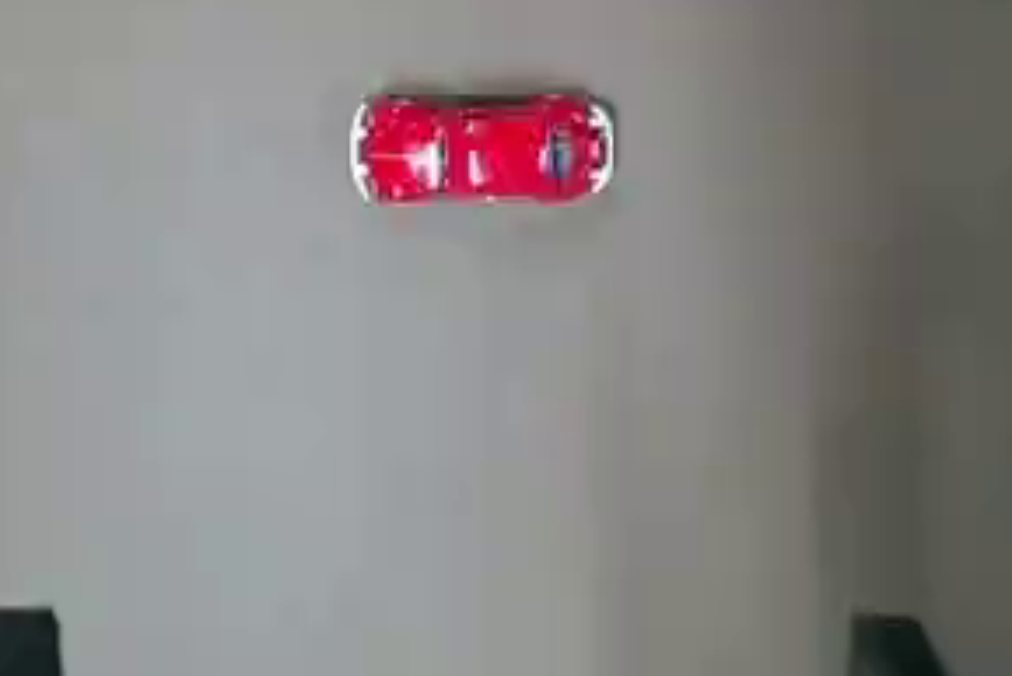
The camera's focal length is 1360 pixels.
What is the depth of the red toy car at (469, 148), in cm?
61.0
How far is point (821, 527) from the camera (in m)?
0.660
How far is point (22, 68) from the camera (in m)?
0.621
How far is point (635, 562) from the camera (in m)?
0.663
